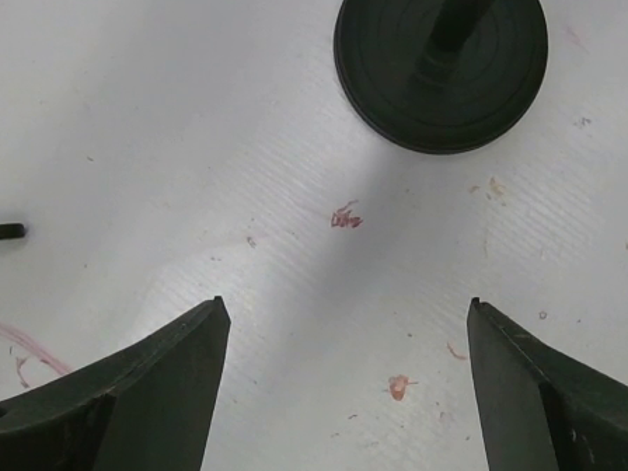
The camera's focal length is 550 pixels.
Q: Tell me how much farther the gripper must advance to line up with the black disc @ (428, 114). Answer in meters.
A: approximately 0.15 m
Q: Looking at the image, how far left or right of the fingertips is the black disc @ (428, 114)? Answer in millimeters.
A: right: 36 mm
